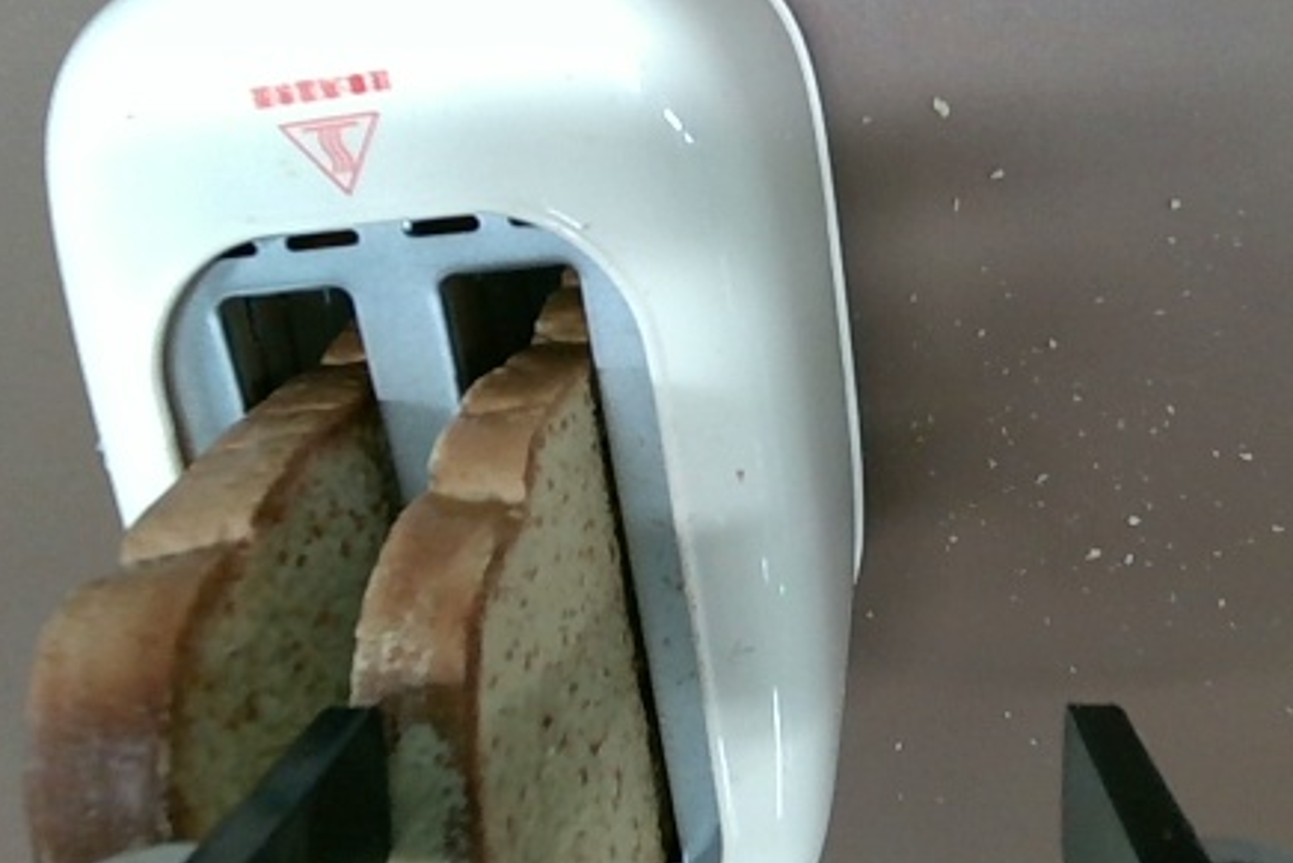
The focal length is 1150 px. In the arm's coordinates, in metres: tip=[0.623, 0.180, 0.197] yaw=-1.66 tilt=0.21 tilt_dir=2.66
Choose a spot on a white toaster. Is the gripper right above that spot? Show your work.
White toaster: at (704, 253)
Spot straight below the gripper: (765, 564)
Error right in the image ≈ -0.009 m
Error up in the image ≈ 0.057 m
Image right, in the arm's axes = (cos(yaw), sin(yaw)) = (cos(-1.66), sin(-1.66)) = (-0.089, -0.996)
Image up, in the arm's axes = (-sin(yaw), cos(yaw)) = (0.996, -0.089)
Move = error right × image right + error up × image up = -0.009 × (-0.089, -0.996) + 0.057 × (0.996, -0.089) = (0.058, 0.004) m
Goal = tip + move = (0.623, 0.180) + (0.058, 0.004) = (0.681, 0.184) m
Distance to move = √(0.058² + 0.004²) = 0.058 m
Lined up (within 0.02 m)? 0.058 ≥ 0.02, so no
